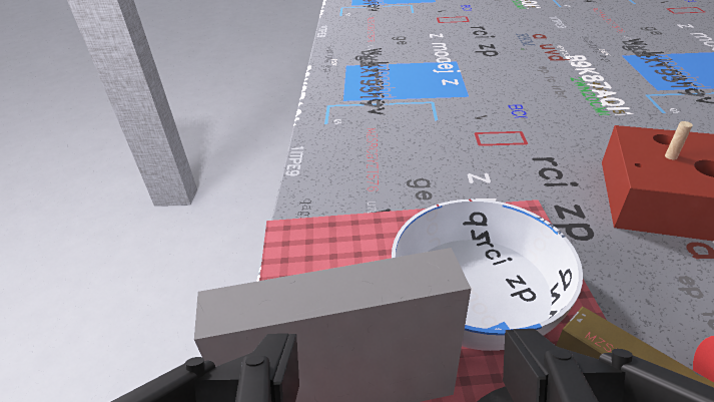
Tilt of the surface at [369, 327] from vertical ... 0 deg
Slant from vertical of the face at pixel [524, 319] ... 90 deg
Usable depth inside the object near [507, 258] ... 1.2 inches
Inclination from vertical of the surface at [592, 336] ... 90 deg
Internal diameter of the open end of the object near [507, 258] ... 4.5 inches
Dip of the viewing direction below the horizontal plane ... 38 deg
